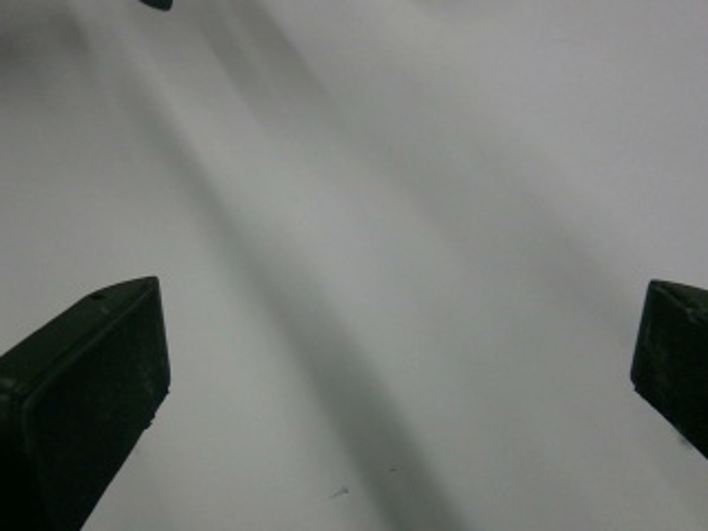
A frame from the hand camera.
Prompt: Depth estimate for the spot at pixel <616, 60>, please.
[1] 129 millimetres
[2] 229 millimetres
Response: 2

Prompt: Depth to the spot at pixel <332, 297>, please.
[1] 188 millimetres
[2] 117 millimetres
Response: 1

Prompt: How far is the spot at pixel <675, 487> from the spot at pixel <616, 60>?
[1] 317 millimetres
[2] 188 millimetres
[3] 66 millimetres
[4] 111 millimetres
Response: 2

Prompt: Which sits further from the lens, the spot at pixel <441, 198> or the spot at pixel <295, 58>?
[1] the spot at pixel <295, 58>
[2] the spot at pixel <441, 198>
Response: 1

